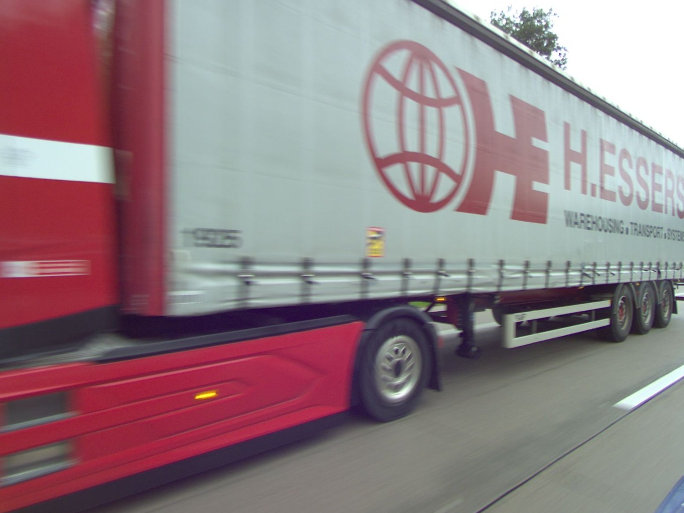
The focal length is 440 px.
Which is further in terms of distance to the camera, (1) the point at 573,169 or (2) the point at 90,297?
(1) the point at 573,169

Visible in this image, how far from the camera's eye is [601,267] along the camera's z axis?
684 cm

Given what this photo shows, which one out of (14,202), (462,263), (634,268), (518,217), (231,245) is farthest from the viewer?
(634,268)

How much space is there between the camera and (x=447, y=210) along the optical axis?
4365 millimetres

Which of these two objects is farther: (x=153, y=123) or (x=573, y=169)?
(x=573, y=169)

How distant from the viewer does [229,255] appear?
2943mm

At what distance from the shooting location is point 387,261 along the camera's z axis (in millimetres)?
3785

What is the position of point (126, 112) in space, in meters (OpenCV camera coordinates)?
(-1.22, -0.78, 2.51)

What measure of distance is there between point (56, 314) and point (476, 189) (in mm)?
3915

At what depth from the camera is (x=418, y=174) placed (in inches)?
159

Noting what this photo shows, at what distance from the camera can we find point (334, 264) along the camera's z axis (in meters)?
3.47

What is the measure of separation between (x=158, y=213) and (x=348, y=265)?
149 centimetres

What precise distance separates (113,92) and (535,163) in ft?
15.9

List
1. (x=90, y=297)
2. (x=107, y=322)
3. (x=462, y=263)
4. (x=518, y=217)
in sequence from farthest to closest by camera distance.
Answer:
(x=518, y=217)
(x=462, y=263)
(x=107, y=322)
(x=90, y=297)

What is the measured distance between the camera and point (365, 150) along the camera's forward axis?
365cm

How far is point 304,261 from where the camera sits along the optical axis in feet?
10.6

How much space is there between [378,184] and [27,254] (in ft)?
8.25

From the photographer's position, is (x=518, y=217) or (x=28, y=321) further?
(x=518, y=217)

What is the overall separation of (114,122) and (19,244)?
0.79 m

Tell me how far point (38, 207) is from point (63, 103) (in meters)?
0.54

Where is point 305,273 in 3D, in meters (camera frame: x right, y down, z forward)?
(-0.27, 0.12, 3.35)

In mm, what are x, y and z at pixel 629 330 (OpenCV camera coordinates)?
(5232, 1297, 7936)

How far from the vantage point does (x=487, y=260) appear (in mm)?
4685
